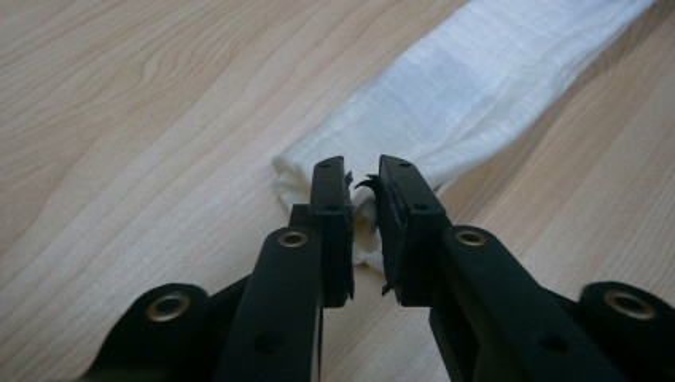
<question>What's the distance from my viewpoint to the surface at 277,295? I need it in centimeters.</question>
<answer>I'd say 5.9 centimeters.</answer>
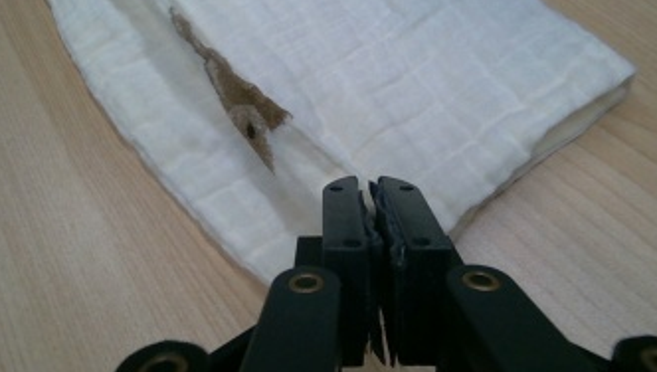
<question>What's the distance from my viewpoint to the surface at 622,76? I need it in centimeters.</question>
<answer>I'd say 15.2 centimeters.</answer>
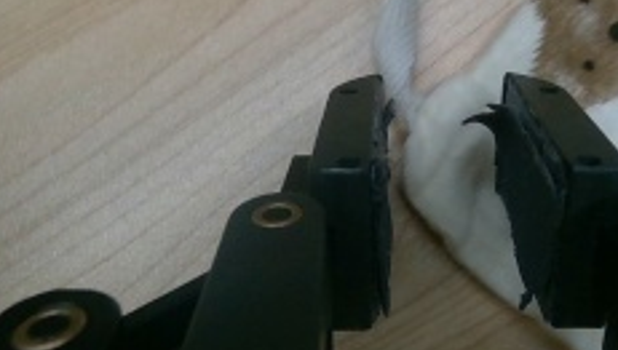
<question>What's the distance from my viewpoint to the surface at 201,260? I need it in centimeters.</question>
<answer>I'd say 11.3 centimeters.</answer>
